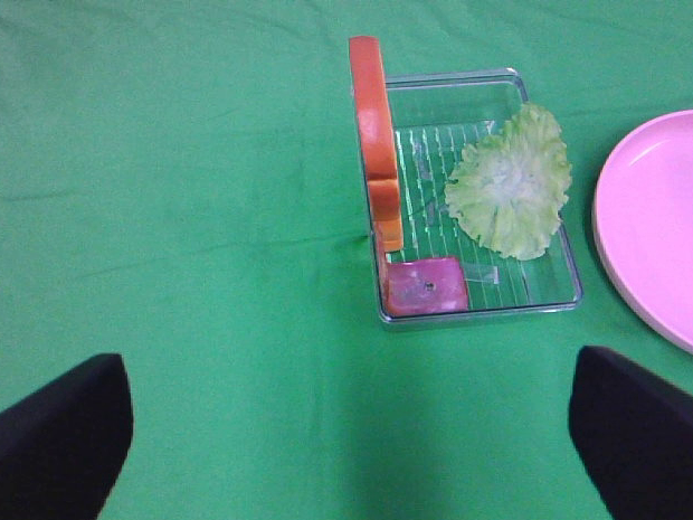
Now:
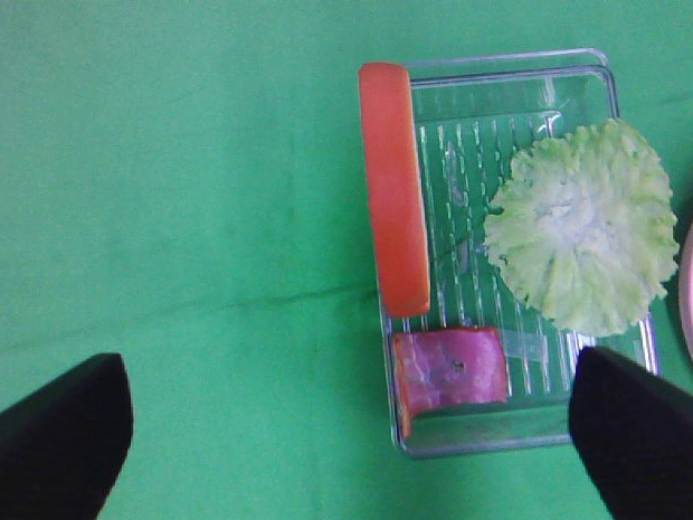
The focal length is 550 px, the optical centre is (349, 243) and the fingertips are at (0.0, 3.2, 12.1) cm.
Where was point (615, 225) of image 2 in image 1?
[534, 174]
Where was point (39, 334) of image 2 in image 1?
[107, 267]
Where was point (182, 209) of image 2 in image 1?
[221, 182]
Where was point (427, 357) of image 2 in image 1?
[405, 281]
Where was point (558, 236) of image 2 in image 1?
[499, 196]
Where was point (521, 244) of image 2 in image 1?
[472, 202]
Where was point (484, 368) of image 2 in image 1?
[449, 286]
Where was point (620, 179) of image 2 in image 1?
[533, 141]
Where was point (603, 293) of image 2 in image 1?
[532, 225]
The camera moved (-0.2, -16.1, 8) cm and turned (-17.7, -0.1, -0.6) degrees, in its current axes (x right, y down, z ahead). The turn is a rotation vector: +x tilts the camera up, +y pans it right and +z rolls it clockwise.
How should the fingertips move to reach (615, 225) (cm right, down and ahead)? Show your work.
Match in image 1: (534, 174)
Lens distortion: small
With the camera's turn undone = (534, 174) rotated by (17.7, 0.1, 0.6) degrees = (554, -10)
Shift in y = -10 − 225 = -235 px
Pixels from centre = -10 − 243 = -253 px
Depth = (focal length × move down − pixels from centre × move ahead) ÷ shift = (550 × (-16.1) − (-253) × 8) ÷ (-235) = (-8855 − (-2024)) ÷ (-235) = -6831 ÷ (-235) = 29.1 cm
Right of the camera ≈ 13.9 cm
Down from the camera ≈ -1.0 cm
Offset = (right, down, depth) − fingertips = (13.9, -1.0, 29.1) − (0.0, 3.2, 12.1) = (13.9, -4.2, 17.0) cm
Between the fingers? no
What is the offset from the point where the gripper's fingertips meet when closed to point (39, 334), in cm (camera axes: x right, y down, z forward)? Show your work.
Match in image 1: (107, 267)
Lens distortion: small
With the camera's turn undone = (107, 267) rotated by (17.7, 0.1, 0.6) degrees = (100, 91)
Shift in y = 91 − 334 = -243 px
Pixels from centre = 91 − 243 = -152 px
Depth = (focal length × move down − pixels from centre × move ahead) ÷ shift = (550 × (-16.1) − (-152) × 8) ÷ (-243) = (-8855 − (-1216)) ÷ (-243) = -7639 ÷ (-243) = 31.4 cm
Right of the camera ≈ -17.5 cm
Down from the camera ≈ 5.1 cm
Offset = (right, down, depth) − fingertips = (-17.5, 5.1, 31.4) − (0.0, 3.2, 12.1) = (-17.5, 1.9, 19.3) cm
Between the fingers? no
